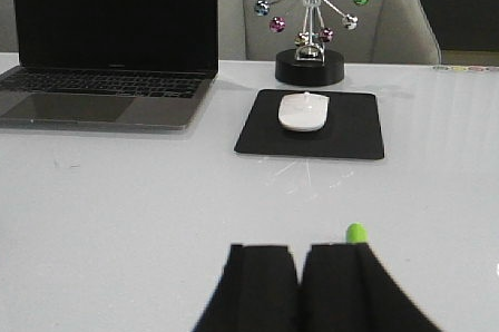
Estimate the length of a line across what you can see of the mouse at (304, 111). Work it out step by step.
Real span ≈ 5.7 cm
Edge pixels: (279, 111), (326, 111)
Apparent span = 326 − 279 = 47 px
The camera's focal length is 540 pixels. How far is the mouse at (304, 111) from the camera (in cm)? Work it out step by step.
Distance from the camera = focal length × real span ÷ apparent span = 540 × 5.7 ÷ 47 = 65.5 cm
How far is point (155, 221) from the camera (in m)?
0.478
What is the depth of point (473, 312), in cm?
36.4
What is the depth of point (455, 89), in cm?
77.1
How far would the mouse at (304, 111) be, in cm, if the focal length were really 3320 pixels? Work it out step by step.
Distance from the camera = focal length × real span ÷ apparent span = 3320 × 5.7 ÷ 47 = 402.6 cm
